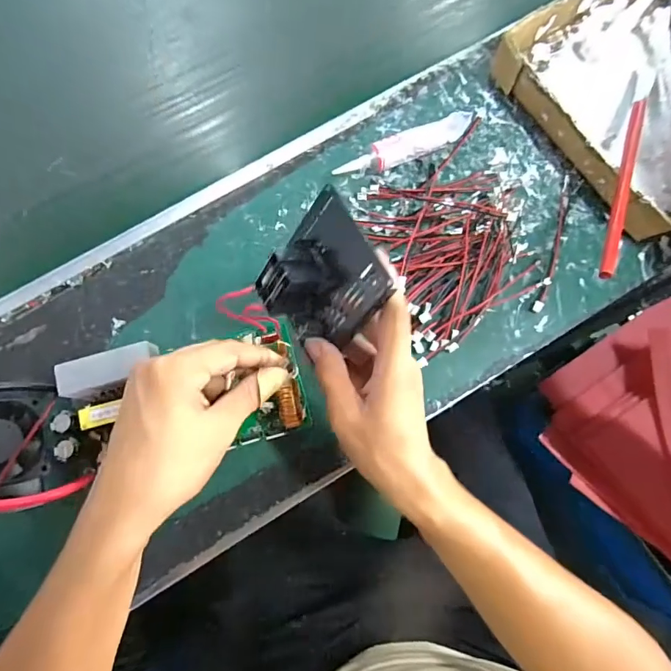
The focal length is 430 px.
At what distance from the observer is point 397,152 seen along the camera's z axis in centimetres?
39.7

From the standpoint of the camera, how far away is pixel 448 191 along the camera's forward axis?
40.5 cm

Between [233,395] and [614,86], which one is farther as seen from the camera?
[614,86]

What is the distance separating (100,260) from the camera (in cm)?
39.9

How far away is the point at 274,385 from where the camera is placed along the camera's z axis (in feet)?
0.919

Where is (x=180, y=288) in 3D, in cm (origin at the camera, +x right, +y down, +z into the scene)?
(-13.8, -4.2, 38.4)

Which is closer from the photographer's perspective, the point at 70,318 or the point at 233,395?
the point at 233,395

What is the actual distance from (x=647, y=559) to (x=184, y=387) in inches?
35.26

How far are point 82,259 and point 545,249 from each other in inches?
16.74

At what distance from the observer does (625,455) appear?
0.748 m

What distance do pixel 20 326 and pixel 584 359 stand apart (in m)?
0.892

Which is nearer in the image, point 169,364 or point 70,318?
point 169,364

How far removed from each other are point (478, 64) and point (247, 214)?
281 millimetres

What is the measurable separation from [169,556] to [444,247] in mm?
344

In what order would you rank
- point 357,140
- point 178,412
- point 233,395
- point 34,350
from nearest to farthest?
point 178,412
point 233,395
point 34,350
point 357,140

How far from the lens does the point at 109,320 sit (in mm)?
380

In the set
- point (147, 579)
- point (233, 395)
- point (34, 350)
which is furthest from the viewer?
point (34, 350)

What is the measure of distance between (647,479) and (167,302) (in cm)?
81.2

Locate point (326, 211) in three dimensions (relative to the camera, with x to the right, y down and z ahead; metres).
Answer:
(-0.006, -0.084, 0.293)

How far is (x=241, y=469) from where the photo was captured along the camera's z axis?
1.142ft

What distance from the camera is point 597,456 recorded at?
0.780 m

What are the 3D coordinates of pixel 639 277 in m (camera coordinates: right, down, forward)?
(0.270, -0.051, 0.382)

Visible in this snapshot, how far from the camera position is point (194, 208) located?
0.409m
